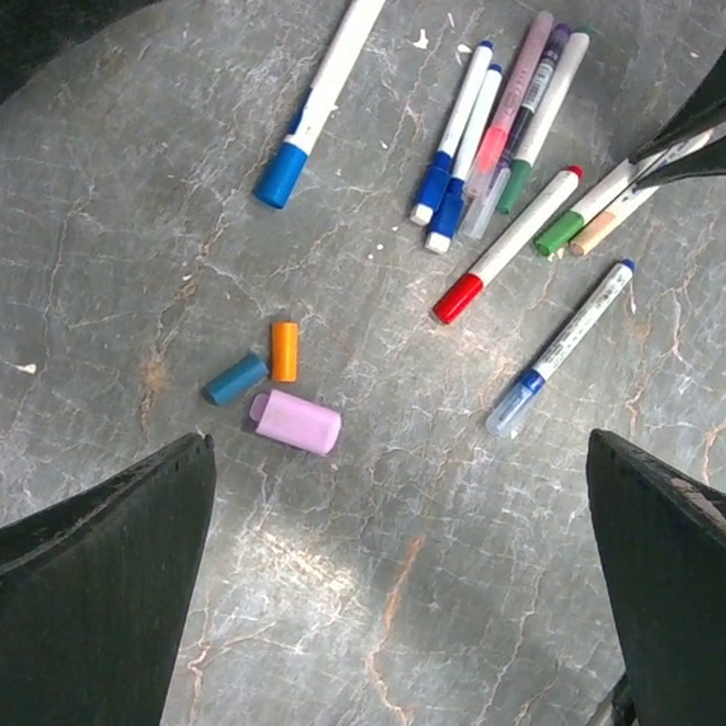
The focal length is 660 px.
<question>Report the distance the pink pen near (496, 139) lies ahead of the fingertips along the gripper's heading. Answer in inches.</question>
<answer>9.6 in</answer>
<question>Along the approach vector, what's the offset from the TCP to the blue cap near (282, 173) in inches?</question>
<answer>8.0 in</answer>
<question>Is the pink cap near (295, 422) left or right of the robot hand?</question>
<answer>left</answer>
<question>Would the pink cap near (295, 422) remain out ahead of the end effector after it moves 7 in forward? (yes/no)</question>
<answer>no</answer>
